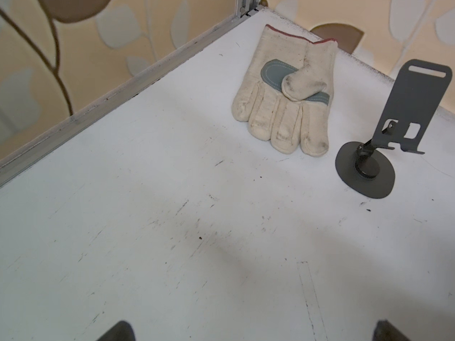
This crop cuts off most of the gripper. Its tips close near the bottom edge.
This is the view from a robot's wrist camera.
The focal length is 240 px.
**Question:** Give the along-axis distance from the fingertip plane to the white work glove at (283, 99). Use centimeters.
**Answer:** approx. 29.7 cm

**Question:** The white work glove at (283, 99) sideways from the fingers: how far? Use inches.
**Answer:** 1.6 in right

